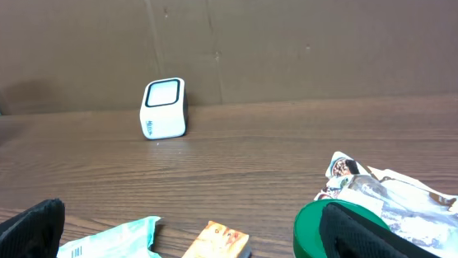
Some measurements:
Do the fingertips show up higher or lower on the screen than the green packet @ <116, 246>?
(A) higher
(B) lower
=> (A) higher
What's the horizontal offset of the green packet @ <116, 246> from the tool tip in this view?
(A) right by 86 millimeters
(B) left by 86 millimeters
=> (B) left by 86 millimeters
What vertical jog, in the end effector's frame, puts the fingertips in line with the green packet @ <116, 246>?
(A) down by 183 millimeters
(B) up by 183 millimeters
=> (A) down by 183 millimeters
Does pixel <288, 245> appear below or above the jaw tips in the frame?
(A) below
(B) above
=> (A) below
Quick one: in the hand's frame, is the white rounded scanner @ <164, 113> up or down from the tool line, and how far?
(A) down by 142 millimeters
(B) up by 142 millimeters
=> (A) down by 142 millimeters
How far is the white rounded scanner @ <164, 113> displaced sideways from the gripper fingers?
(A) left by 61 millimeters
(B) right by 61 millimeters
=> (A) left by 61 millimeters
